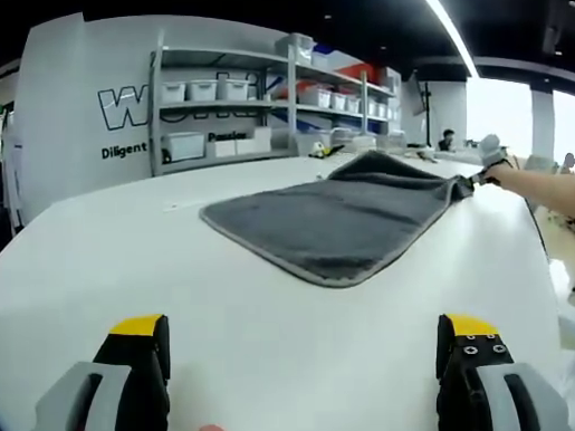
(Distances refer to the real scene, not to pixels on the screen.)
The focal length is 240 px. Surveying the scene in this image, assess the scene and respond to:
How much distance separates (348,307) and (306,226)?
16.1 centimetres

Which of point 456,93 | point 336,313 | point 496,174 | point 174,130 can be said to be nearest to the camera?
point 336,313

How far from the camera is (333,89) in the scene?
12.176 feet

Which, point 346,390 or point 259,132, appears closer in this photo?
point 346,390

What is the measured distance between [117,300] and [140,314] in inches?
1.48

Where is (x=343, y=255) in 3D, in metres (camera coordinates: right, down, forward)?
(0.056, 0.040, 0.234)

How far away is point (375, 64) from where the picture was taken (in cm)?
424.3

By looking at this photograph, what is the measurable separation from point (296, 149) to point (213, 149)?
0.894m

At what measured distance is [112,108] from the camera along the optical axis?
5.841ft

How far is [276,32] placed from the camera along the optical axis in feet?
9.198

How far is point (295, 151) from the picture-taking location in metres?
2.549

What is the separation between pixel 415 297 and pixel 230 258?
0.626 ft

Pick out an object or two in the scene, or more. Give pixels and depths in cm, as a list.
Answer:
- white table [107,271]: 21.5 cm
- dark grey towel [333,221]: 33.6 cm

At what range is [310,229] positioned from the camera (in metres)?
0.309

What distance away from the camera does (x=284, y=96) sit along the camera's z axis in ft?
9.883

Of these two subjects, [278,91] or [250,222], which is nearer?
[250,222]

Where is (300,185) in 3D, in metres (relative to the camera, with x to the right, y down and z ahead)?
(0.032, -0.072, 0.576)

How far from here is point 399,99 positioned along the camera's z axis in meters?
4.294
